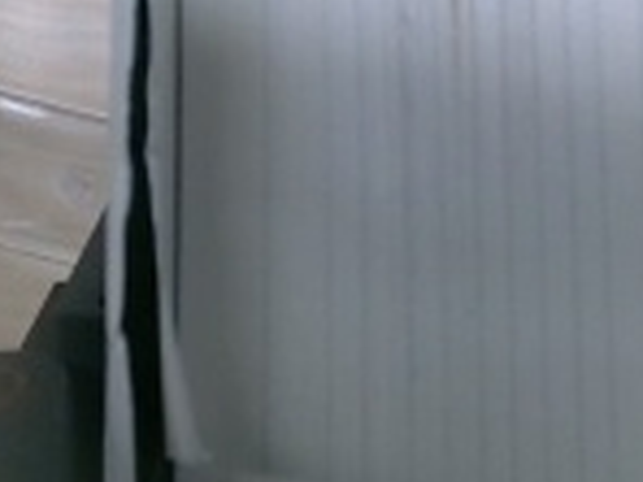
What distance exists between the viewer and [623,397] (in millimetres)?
67

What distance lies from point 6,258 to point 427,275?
0.247 meters

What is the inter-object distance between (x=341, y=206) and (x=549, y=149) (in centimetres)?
1.5

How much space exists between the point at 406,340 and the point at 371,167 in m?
0.012

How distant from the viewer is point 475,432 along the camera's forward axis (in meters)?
0.067

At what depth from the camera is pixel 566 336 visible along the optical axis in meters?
0.067

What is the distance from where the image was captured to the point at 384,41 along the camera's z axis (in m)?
0.067

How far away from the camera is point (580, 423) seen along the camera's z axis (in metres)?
0.067

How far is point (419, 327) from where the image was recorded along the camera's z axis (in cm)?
6.7

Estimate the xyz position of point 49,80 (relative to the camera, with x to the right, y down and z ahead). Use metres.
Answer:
(-0.084, -0.050, 0.288)

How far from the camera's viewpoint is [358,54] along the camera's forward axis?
67mm

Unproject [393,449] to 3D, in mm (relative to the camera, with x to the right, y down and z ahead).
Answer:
(5, 14, 67)

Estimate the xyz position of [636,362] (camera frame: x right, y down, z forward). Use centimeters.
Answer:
(2.2, 0.8, 6.7)

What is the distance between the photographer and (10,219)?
0.290 meters

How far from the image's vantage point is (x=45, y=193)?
289 mm

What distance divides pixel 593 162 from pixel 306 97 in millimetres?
21
